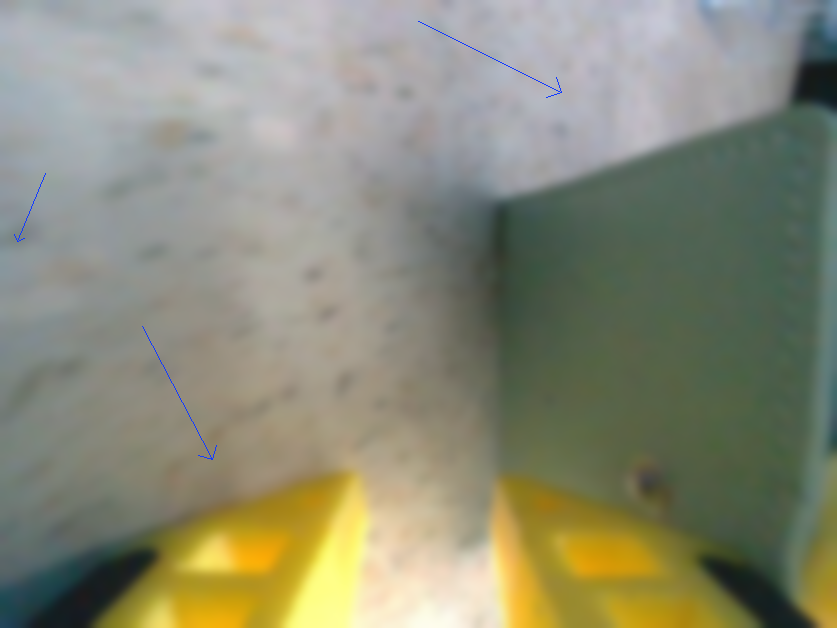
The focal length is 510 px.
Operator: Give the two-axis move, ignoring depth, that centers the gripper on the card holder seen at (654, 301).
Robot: right by 3.6 cm; up by 3.8 cm
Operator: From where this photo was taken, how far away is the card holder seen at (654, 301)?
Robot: 7.9 cm
